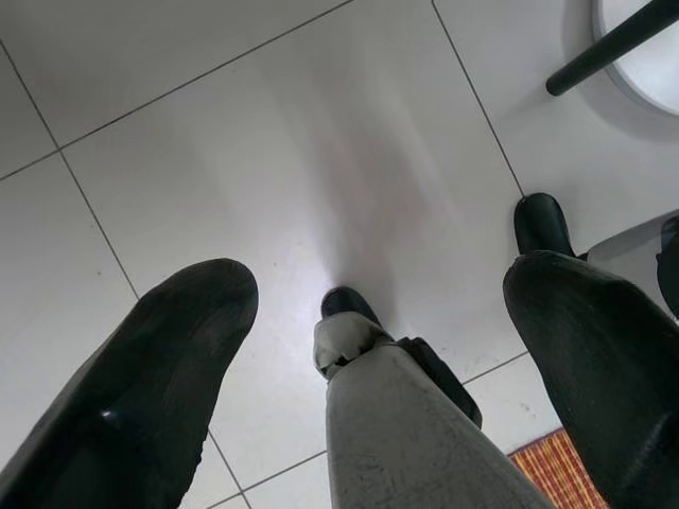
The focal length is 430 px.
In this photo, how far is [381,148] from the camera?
2.032 ft

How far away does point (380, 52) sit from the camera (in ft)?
1.981

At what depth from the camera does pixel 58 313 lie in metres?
0.617

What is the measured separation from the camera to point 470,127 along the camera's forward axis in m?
0.621

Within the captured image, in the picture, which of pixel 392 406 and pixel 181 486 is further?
pixel 392 406

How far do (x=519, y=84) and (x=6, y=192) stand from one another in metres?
0.744

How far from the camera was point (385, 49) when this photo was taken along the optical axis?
604 millimetres

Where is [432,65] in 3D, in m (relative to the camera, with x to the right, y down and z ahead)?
(0.125, -0.271, 0.610)

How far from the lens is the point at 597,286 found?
73 mm

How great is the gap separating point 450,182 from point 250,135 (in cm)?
29.4

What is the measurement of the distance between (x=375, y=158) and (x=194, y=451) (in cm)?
57.5

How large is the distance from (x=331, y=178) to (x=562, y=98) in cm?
35.4

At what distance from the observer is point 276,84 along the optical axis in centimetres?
59.7

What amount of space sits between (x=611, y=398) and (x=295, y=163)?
1.908 feet

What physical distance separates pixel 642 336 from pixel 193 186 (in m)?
0.618

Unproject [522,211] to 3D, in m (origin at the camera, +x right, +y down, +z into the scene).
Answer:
(0.254, -0.063, 0.612)

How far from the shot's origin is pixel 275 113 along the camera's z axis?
60.8 centimetres

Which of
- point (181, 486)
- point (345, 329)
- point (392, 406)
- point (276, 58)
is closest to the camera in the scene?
point (181, 486)

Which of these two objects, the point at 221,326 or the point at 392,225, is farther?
the point at 392,225

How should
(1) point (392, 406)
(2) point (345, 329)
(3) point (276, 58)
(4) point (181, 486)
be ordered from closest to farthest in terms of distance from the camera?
(4) point (181, 486)
(1) point (392, 406)
(2) point (345, 329)
(3) point (276, 58)

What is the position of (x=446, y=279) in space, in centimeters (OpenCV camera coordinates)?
(14.8, 3.5, 62.5)

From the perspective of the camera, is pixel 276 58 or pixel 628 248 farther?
pixel 276 58

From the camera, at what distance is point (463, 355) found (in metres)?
0.632
